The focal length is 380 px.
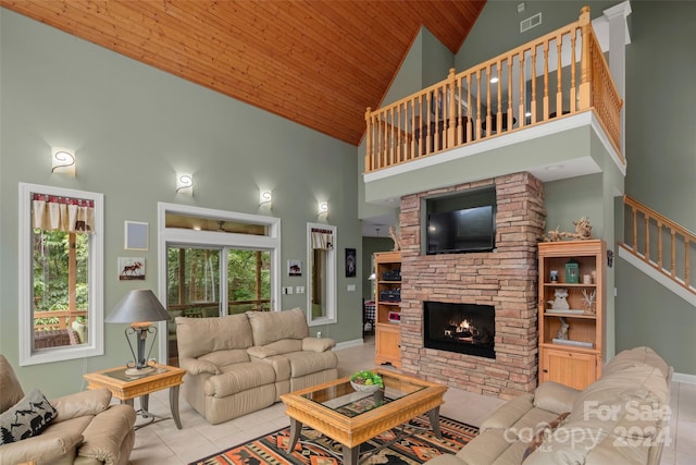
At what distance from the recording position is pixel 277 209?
656cm

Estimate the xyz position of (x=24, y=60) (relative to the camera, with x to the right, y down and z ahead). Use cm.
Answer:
(-351, -187, 415)

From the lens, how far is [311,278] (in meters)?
7.00

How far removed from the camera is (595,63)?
4.00 m

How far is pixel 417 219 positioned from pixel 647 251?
3185 millimetres

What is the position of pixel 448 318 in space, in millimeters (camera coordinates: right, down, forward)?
(1339, 1144, 5086)

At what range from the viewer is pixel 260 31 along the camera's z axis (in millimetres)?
5305

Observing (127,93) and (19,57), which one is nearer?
(19,57)

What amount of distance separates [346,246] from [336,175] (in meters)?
1.41

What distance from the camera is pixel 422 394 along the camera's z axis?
10.3 feet

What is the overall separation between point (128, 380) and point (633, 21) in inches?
317

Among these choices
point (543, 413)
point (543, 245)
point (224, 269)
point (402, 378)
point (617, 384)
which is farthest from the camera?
point (224, 269)

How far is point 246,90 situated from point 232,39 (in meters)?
0.87

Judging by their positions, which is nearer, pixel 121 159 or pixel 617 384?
pixel 617 384

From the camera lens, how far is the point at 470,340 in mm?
4852

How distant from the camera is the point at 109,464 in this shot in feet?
7.50

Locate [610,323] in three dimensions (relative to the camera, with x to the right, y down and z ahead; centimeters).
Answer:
(304, 106, 442)

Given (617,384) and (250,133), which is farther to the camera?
(250,133)

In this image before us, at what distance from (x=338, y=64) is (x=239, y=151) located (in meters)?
2.18

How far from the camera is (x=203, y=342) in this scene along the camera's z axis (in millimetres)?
4223

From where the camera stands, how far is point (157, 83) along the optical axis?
5.18 metres

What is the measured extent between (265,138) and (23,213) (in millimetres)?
3442

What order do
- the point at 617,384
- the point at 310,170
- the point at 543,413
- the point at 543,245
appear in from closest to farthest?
the point at 617,384 → the point at 543,413 → the point at 543,245 → the point at 310,170
